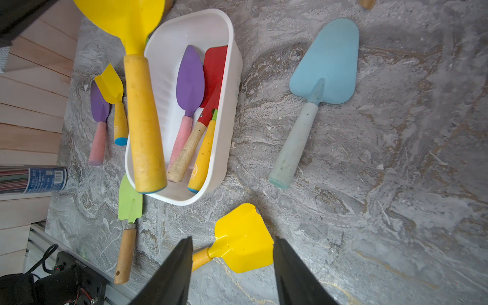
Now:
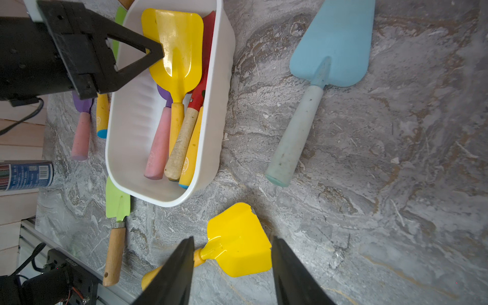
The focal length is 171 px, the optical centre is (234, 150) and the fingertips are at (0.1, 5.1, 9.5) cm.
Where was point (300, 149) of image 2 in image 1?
[299, 156]
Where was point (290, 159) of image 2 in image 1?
[290, 164]
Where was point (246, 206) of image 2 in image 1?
[251, 206]
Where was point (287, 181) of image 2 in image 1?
[288, 184]
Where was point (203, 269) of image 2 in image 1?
[209, 267]
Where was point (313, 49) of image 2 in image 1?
[309, 72]
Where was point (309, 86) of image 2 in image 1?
[306, 102]
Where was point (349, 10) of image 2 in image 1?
[338, 41]
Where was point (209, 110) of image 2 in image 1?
[221, 120]
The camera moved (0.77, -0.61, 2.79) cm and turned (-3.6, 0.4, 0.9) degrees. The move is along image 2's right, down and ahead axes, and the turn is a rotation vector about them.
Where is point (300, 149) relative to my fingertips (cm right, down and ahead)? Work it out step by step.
Match in image 1: (299, 156)
Lens distortion: small
Corrected for the turn = (299, 156) rotated by (3.6, -0.4, -0.9) degrees = (298, 144)
Parallax in y = 144 - 149 = -5 px, too small to triangulate
Depth ≈ 16.9 cm
Right of the camera = (x - centre x) · depth / focal length = (300 - 234) · 16.9 / 171 = 6.5 cm
Down from the camera = (y - centre y) · depth / focal length = (149 - 150) · 16.9 / 171 = -0.1 cm
Offset = (right, down, depth) - fingertips = (6.5, -0.1, 16.9) - (0.1, 5.1, 9.5) = (6.4, -5.2, 7.4) cm
Between the fingers? no
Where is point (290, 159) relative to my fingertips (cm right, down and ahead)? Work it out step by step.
Match in image 1: (290, 164)
Lens distortion: small
Corrected for the turn = (290, 164) rotated by (3.6, -0.4, -0.9) degrees = (289, 152)
Parallax in y = 152 - 159 = -7 px, too small to triangulate
Depth ≈ 16.5 cm
Right of the camera = (x - centre x) · depth / focal length = (290 - 234) · 16.5 / 171 = 5.4 cm
Down from the camera = (y - centre y) · depth / focal length = (159 - 150) · 16.5 / 171 = 0.9 cm
Offset = (right, down, depth) - fingertips = (5.4, 0.9, 16.5) - (0.1, 5.1, 9.5) = (5.3, -4.2, 7.0) cm
Between the fingers? no
